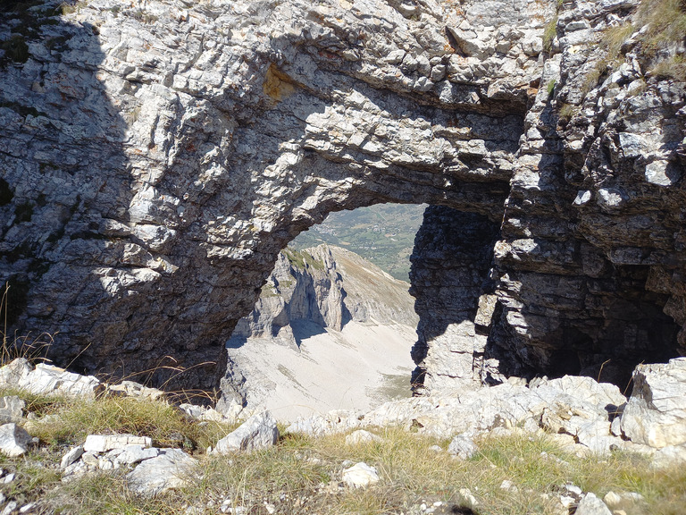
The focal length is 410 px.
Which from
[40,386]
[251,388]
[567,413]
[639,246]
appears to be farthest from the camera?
[251,388]

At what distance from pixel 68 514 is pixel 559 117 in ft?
42.9

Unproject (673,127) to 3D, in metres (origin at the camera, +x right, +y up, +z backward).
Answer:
(6.94, 2.73, -8.58)

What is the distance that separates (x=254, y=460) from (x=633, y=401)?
608cm

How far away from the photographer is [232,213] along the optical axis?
15.0 m

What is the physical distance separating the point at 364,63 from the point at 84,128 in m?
8.88

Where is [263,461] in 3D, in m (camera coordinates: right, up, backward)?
(-1.01, -2.57, -5.14)

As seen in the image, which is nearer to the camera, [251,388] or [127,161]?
[127,161]

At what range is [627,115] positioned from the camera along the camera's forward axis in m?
9.13

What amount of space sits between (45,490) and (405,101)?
14433mm

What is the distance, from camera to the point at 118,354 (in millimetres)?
13672

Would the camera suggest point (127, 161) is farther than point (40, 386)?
Yes

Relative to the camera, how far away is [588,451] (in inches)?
239

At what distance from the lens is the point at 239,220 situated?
15266mm

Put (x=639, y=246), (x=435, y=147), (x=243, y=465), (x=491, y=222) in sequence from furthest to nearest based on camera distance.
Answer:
(x=491, y=222) > (x=435, y=147) > (x=639, y=246) > (x=243, y=465)

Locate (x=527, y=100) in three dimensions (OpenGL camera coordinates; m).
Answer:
(6.08, 5.17, -13.49)

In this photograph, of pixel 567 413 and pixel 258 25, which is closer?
pixel 567 413

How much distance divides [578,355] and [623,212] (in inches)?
277

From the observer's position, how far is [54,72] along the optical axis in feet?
37.7

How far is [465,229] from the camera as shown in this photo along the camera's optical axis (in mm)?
24156

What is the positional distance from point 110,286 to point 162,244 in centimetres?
194

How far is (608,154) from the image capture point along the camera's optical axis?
1005cm

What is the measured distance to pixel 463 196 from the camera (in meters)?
17.7
